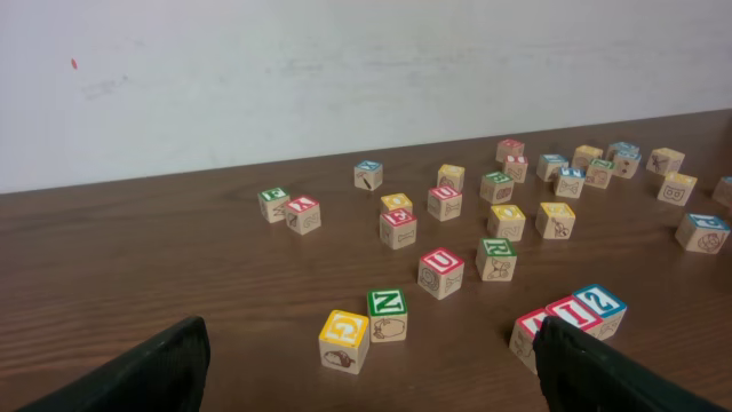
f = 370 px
How far away from the viewer does the cube seen at (702, 234) sit?
Answer: 37.8 cm
How far away from the viewer does the block seen at (344, 345) sit?
Answer: 25.8 cm
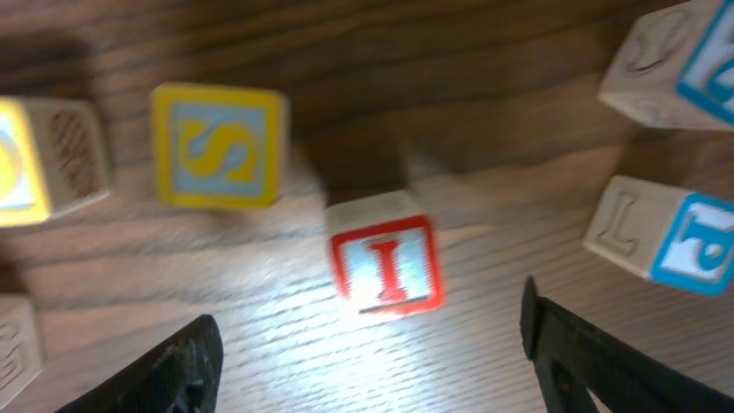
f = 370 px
How far away from the viewer does the cube seen at (54, 166) sit?
Answer: 9.5 cm
How far away from the viewer does the block seen at (661, 228) sit?
Answer: 11.6 cm
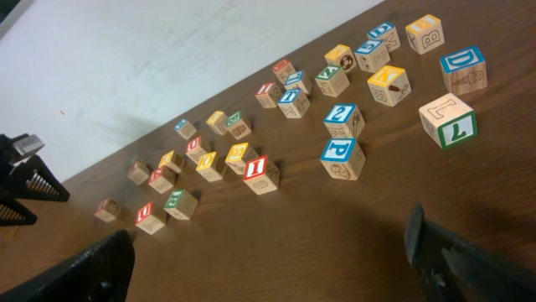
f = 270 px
How far away from the viewer does the yellow block seen at (429, 21) sit?
Answer: 32.4 cm
How far away from the viewer does the cube seen at (389, 86) sit?
Answer: 29.2 cm
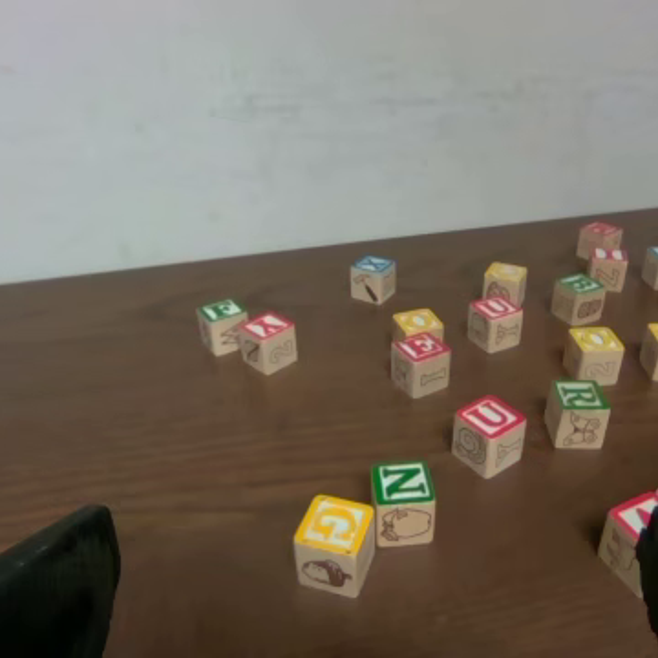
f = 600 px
How far away from the viewer does the block seen at (335, 545) sit?
Answer: 26.1 cm
